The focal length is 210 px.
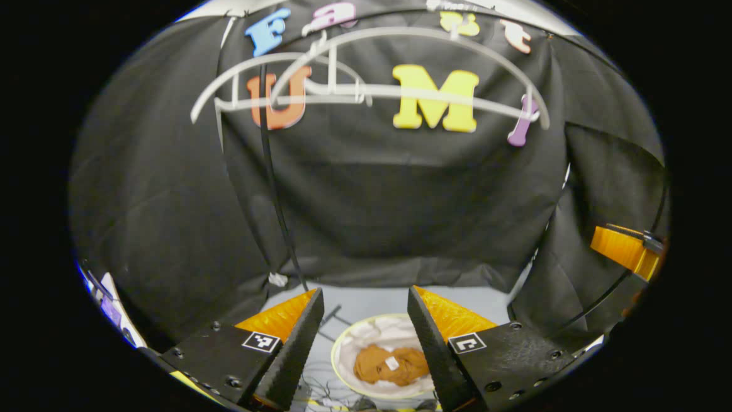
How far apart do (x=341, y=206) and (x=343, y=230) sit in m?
0.16

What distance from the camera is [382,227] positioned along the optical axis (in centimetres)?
94.3

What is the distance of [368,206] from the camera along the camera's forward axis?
0.88m

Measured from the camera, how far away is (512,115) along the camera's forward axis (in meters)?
0.54

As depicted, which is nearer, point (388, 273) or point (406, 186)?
point (406, 186)

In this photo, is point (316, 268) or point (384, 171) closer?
point (384, 171)

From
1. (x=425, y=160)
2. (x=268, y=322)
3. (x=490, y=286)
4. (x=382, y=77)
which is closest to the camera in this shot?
(x=268, y=322)

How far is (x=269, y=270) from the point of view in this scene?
1115mm

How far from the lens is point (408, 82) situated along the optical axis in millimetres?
572

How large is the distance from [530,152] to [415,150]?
19.11 inches

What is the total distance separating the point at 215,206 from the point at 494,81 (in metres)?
1.32

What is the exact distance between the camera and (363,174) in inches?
31.22

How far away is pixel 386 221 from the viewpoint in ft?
3.02

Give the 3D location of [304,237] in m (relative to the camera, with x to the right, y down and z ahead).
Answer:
(-0.331, 0.195, 1.045)

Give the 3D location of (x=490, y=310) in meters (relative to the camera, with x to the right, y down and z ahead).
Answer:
(0.737, 0.708, 0.878)

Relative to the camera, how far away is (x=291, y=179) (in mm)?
844

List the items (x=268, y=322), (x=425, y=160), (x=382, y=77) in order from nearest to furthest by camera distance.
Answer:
1. (x=268, y=322)
2. (x=382, y=77)
3. (x=425, y=160)

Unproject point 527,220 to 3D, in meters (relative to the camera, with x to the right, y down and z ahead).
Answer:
(0.726, 0.074, 0.696)

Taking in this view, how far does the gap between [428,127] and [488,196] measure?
42.1 cm

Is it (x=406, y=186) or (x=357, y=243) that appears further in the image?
(x=357, y=243)

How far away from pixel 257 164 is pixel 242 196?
0.811ft

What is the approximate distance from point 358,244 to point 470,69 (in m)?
1.04

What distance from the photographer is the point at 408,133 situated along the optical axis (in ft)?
2.23
